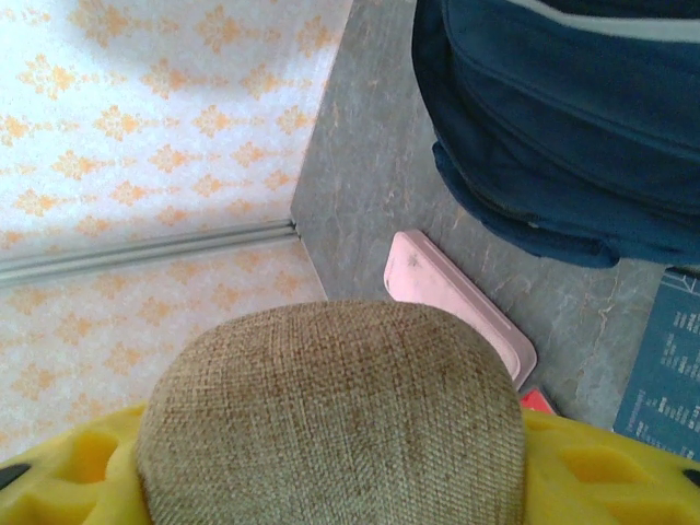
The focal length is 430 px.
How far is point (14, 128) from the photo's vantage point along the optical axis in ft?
1.693

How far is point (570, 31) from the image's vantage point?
21.8 cm

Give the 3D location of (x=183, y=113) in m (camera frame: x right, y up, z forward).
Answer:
(-0.238, 0.203, 0.591)

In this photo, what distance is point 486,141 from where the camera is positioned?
297 mm

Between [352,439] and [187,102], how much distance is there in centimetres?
61.3

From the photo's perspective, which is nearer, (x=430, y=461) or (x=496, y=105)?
(x=430, y=461)

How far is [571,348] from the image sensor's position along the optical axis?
0.348 metres

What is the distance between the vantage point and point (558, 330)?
0.356 metres

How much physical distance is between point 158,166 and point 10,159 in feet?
0.588

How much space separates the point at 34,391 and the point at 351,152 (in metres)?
0.592

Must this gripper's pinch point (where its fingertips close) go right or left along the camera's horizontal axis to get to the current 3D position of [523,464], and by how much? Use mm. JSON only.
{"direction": "right", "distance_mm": 27}

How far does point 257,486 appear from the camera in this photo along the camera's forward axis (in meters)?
0.060

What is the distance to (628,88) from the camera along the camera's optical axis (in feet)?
0.672

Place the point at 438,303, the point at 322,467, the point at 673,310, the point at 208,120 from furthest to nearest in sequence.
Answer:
the point at 208,120 > the point at 438,303 > the point at 673,310 > the point at 322,467

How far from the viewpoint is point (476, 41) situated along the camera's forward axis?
272 millimetres

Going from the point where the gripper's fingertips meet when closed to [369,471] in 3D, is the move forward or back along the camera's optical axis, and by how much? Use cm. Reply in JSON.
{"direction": "back", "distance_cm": 3.2}

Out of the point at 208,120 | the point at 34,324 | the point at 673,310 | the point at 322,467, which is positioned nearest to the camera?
the point at 322,467

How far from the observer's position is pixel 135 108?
55.6 cm

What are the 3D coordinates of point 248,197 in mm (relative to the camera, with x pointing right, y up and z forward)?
(-198, 116, 803)

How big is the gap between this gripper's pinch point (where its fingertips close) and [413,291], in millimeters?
390

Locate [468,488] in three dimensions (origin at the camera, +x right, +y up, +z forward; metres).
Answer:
(0.017, -0.034, 0.064)

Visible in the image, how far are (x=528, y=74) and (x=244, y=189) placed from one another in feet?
2.011

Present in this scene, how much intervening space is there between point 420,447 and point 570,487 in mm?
22

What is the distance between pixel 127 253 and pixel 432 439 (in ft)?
2.714

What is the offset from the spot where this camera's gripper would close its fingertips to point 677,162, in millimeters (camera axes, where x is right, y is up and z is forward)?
(155, 82, 111)

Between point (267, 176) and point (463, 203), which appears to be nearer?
point (463, 203)

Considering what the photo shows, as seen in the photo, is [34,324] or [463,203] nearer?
[463,203]
